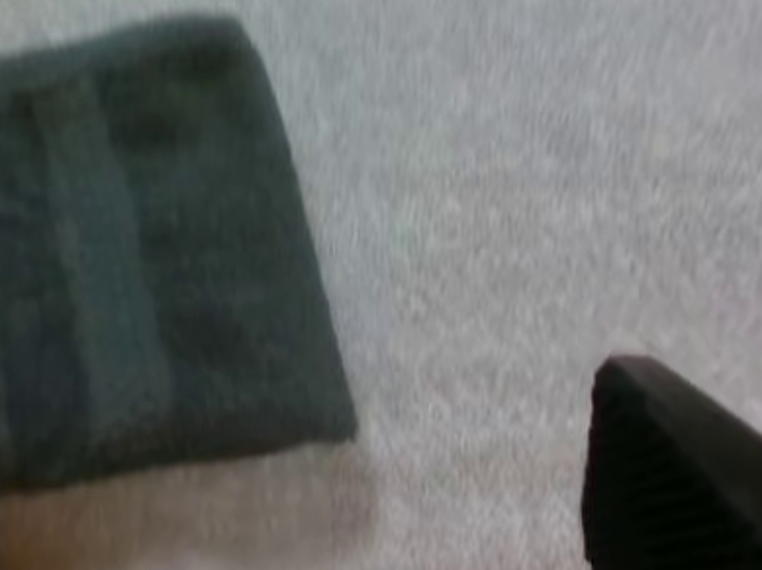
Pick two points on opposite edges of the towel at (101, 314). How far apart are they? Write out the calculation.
True span ≈ 14.1 cm
Endpoints: (58, 50), (127, 469)
Span in pixels = √((127 - 58)² + (469 - 50)²) = 425 px
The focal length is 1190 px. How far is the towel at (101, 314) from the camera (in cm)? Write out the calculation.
Depth = focal length · true span / span in pixels = 1190 · 14.1 / 425 = 39.5 cm
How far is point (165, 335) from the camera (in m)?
0.377
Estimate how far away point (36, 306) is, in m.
0.385
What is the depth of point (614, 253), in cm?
40.1
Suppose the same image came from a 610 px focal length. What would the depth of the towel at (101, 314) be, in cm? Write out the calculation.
Depth = focal length · true span / span in pixels = 610 · 14.1 / 425 = 20.2 cm
